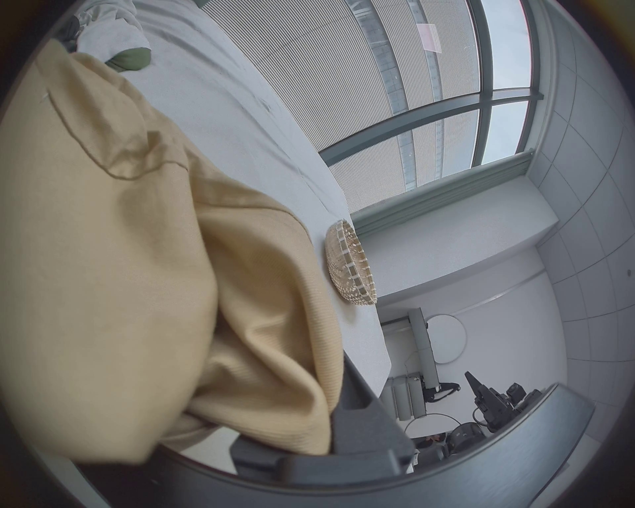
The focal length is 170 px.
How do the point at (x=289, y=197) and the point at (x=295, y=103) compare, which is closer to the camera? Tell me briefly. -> The point at (x=289, y=197), by the look of it.
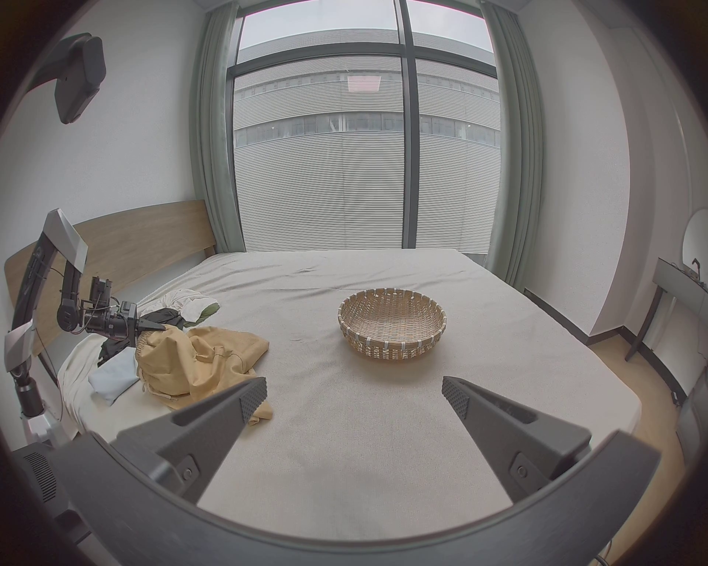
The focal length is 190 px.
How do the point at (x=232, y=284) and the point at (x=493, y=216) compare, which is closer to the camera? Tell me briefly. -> The point at (x=232, y=284), by the look of it.
